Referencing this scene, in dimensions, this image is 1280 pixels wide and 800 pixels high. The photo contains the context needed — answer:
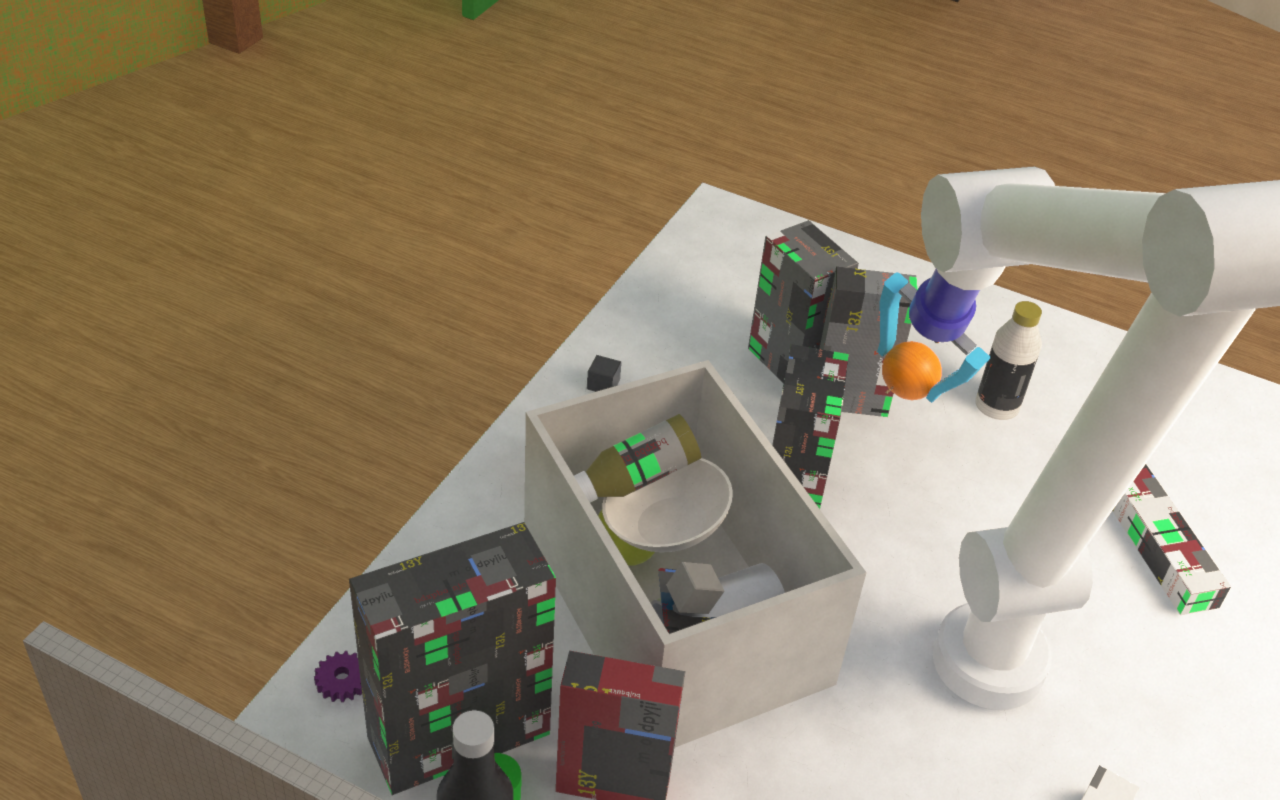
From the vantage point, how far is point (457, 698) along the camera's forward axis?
4.020 ft

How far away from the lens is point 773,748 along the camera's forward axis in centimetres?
133.9

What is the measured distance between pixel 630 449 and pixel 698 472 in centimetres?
8.6

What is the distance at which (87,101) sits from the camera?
3347mm

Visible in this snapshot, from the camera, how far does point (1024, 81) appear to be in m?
3.683

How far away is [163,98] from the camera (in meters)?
3.376

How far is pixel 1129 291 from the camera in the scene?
308.4 cm

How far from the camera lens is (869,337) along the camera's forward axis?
5.215ft

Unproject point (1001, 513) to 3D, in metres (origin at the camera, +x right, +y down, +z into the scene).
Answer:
(0.393, 0.123, 1.572)

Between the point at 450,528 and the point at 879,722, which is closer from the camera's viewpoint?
the point at 879,722

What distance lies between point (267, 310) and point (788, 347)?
1508mm

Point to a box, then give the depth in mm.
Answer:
(454,650), 1178 mm

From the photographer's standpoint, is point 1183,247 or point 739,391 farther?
point 739,391

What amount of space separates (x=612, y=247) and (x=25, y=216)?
4.032ft

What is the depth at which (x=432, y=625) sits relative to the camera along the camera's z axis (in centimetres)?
114.2

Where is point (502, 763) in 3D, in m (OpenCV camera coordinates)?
(-0.121, 0.319, 1.270)

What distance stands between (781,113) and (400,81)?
0.924 m

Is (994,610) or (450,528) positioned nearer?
(994,610)
